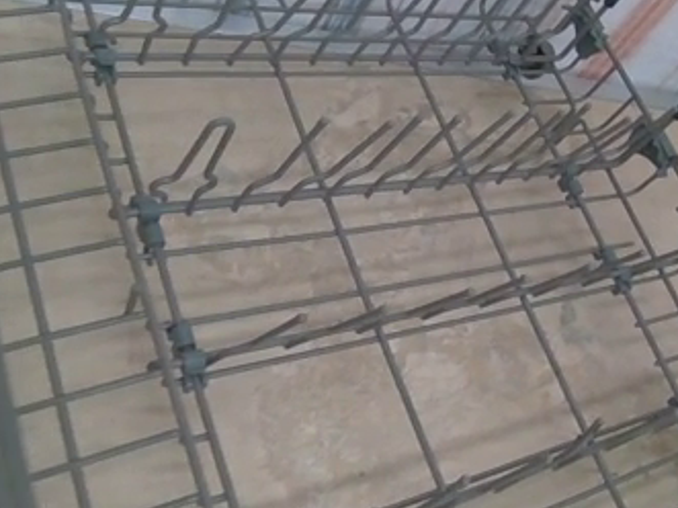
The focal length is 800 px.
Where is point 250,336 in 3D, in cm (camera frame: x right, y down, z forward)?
(-4.8, 4.6, 44.7)

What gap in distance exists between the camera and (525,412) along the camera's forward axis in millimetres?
496

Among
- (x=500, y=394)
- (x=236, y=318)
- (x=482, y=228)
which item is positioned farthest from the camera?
(x=482, y=228)

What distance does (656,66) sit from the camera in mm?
754

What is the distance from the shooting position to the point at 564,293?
563mm

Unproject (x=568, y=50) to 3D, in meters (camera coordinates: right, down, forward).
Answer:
(0.179, -0.158, 0.612)

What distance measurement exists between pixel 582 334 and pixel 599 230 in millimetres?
104

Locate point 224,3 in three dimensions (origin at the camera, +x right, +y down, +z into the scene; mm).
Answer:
(-82, -181, 582)

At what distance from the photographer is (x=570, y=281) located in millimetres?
534

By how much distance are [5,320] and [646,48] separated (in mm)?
601

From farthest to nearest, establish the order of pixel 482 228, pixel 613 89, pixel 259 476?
pixel 613 89, pixel 482 228, pixel 259 476

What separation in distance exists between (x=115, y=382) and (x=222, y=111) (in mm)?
206

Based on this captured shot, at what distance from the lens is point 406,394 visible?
438 mm

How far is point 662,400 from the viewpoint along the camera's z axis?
54.6 centimetres

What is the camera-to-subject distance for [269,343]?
17.21 inches

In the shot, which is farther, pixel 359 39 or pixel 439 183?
pixel 359 39

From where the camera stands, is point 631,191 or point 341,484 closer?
point 341,484

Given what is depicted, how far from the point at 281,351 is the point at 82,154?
0.519ft

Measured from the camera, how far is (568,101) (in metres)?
0.626

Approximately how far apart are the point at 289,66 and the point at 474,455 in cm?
29.3

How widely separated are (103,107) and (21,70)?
0.050m

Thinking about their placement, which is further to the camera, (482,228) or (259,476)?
(482,228)

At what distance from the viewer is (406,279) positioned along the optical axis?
20.05 inches
